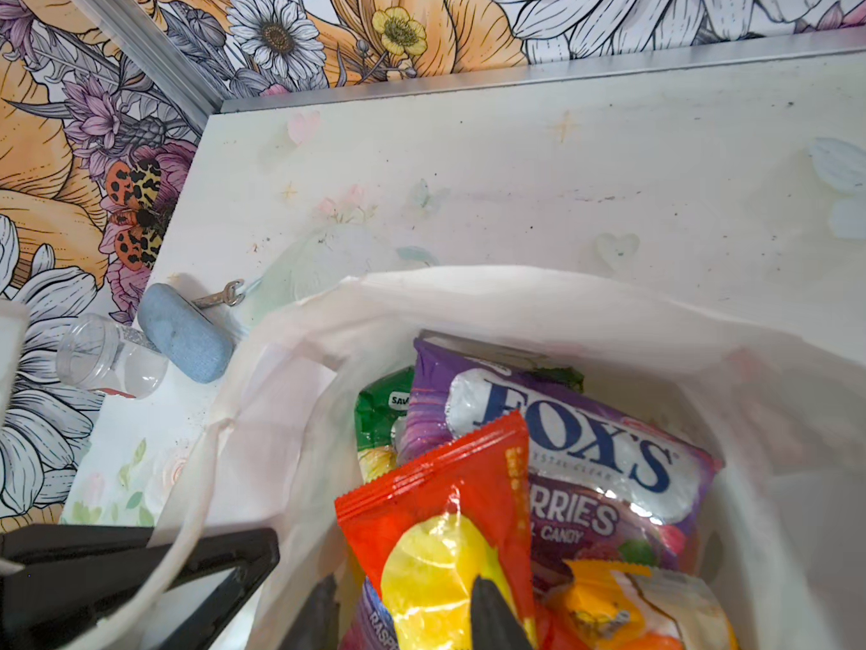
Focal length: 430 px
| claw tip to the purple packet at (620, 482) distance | 0.100 m |
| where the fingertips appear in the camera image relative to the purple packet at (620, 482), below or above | below |
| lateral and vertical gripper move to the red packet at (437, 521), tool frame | right 0.014 m / down 0.025 m |
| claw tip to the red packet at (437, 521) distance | 0.055 m |
